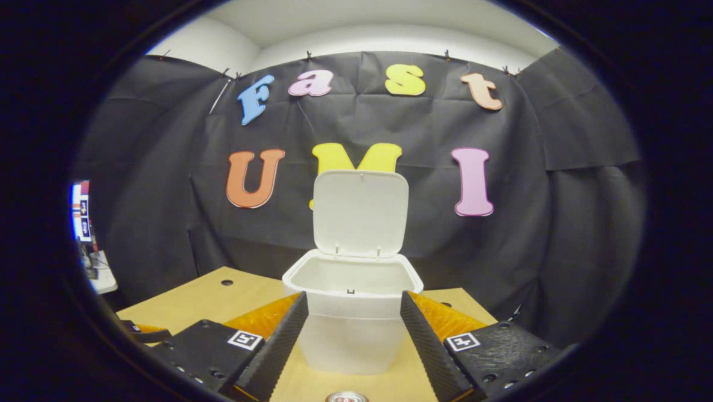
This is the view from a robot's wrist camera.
In this picture, how far from the camera is the open bin located at 353,326? Measure in meters. Round it.
0.22 m.
The spot at pixel 333,112 or the spot at pixel 369,210: which one is farther away from the camera?
The spot at pixel 333,112.
The spot at pixel 383,241 further away than the spot at pixel 295,180? Answer yes or no.
No.
Measure the spot at pixel 237,162 to the spot at pixel 383,241, straight line. Measure in meters. Round it.
0.81 m.
From where this photo was taken, how far away is the spot at pixel 237,162? Measure in meters. Round it.
0.79 m.
